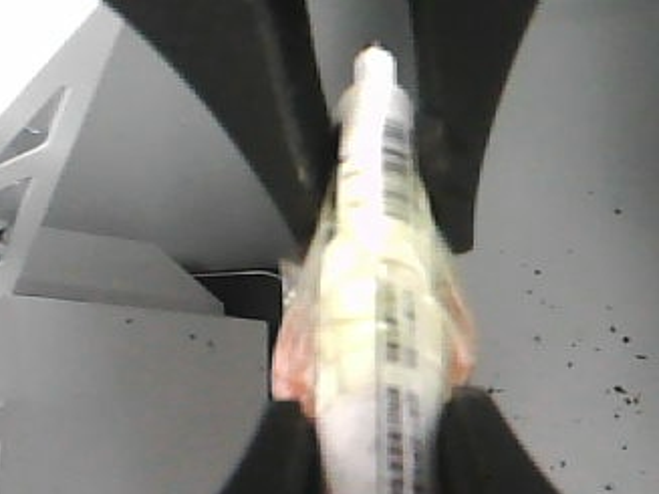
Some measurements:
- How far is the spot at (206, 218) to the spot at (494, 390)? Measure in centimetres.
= 40
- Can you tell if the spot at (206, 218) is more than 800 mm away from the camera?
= yep
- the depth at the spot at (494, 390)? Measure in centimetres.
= 108
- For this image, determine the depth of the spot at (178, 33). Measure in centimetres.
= 11
